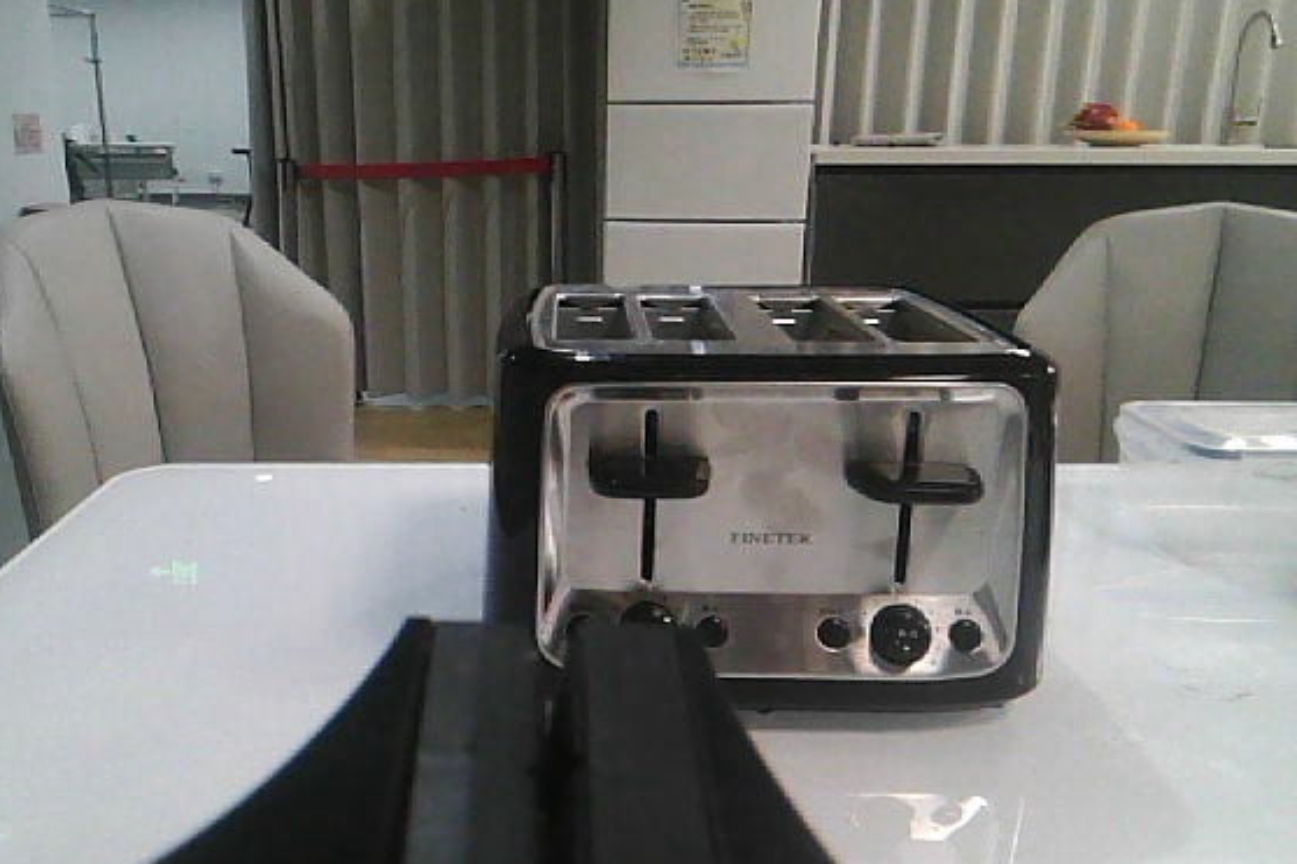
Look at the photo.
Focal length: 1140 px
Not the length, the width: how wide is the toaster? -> Approx. 249 millimetres
